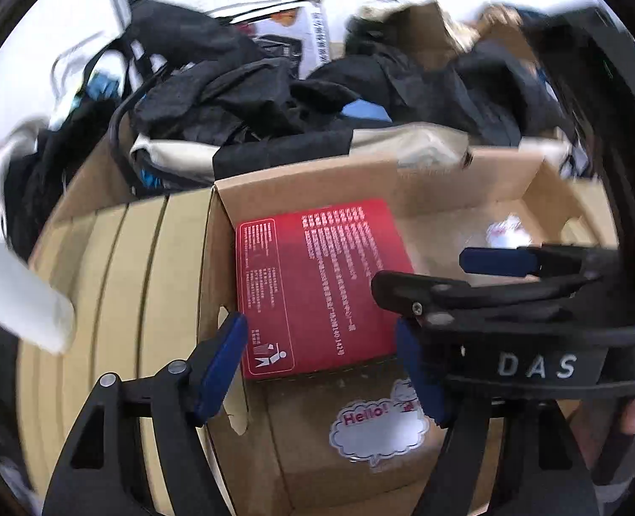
Estimate how far from the lens the cardboard box near (427, 178) is. Use a full sentence.
The cardboard box near (427, 178) has a depth from the camera of 165 mm.
Guess how far the slatted worktop near (123, 275) is from the lens. Use a full sentence.
The slatted worktop near (123, 275) appears at a camera distance of 186 mm.
For this image, determine the depth of the point at (275, 352). Use a full sentence.
In camera coordinates, the point at (275, 352) has a depth of 120 mm.
Between the point at (107, 153) and the red box near (317, 288), which is at greater depth? Use a full sentence.
Of the point at (107, 153) and the red box near (317, 288), the more remote from the camera is the point at (107, 153).
